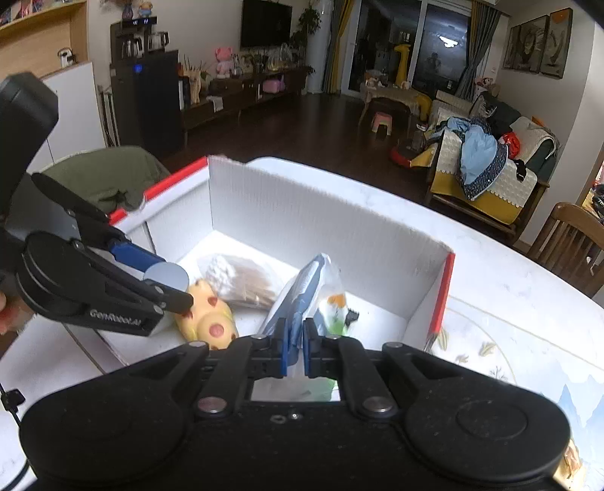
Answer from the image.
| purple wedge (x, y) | Not in view |
| pixel 404,126 depth | 296.3 cm |
| can see the pale counter | Yes |
